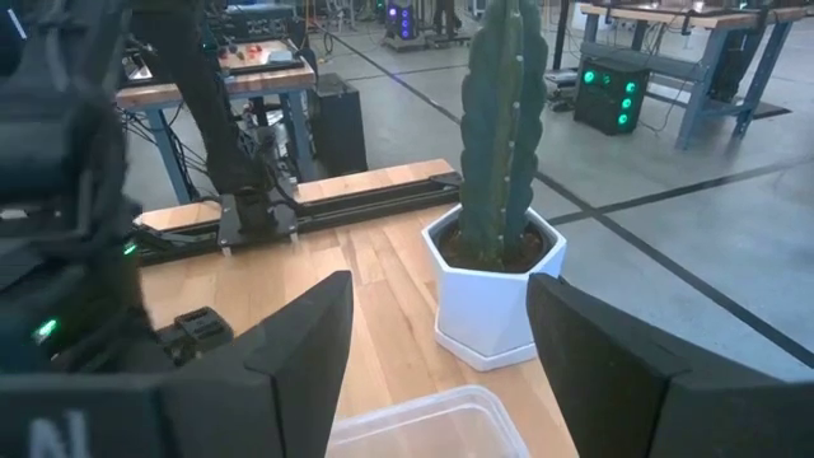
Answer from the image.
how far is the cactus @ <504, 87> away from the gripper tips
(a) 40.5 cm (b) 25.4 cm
(b)
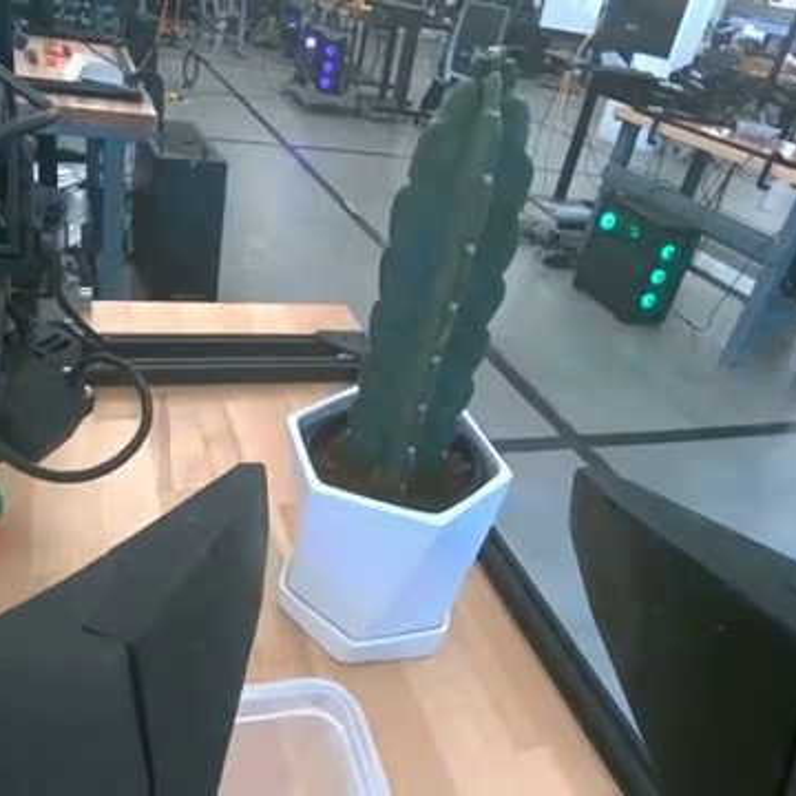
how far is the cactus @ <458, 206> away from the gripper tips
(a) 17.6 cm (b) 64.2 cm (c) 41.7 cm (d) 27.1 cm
(d)
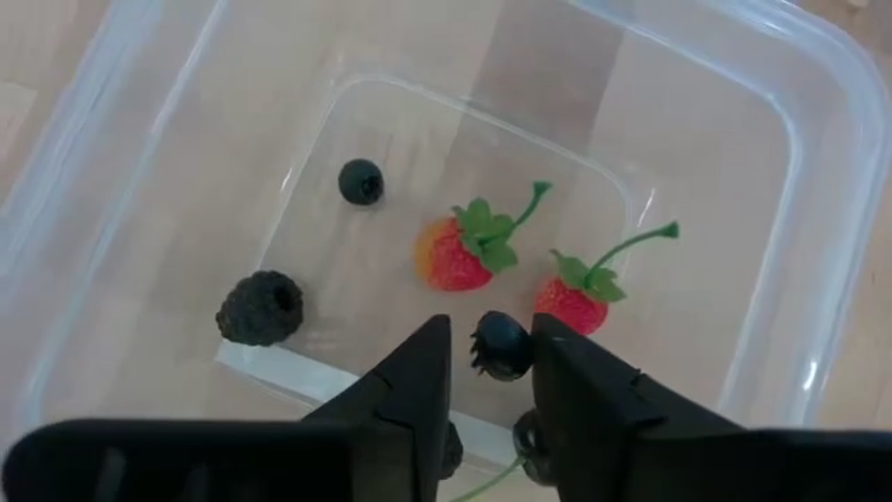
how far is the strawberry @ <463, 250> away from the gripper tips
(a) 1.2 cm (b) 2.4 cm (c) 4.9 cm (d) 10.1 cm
(c)
